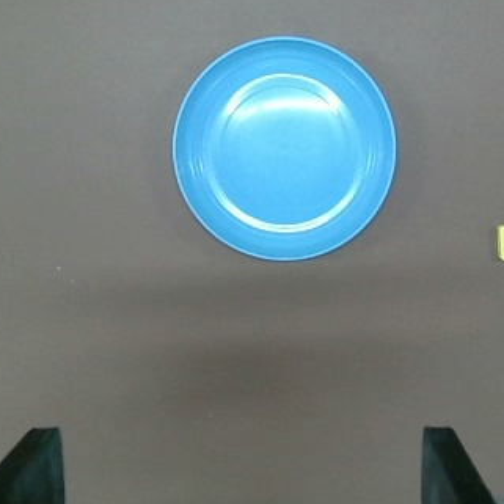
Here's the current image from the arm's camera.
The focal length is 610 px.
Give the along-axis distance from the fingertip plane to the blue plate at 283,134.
401 mm
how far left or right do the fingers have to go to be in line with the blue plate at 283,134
Right by 10 mm
